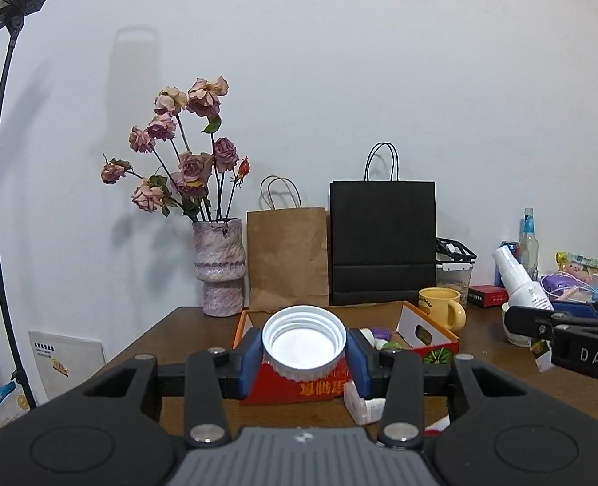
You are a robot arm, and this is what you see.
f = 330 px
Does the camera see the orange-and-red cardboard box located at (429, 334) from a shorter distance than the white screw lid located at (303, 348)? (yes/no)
no
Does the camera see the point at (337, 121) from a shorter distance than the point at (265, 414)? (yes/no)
no
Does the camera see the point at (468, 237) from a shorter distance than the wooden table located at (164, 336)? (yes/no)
no
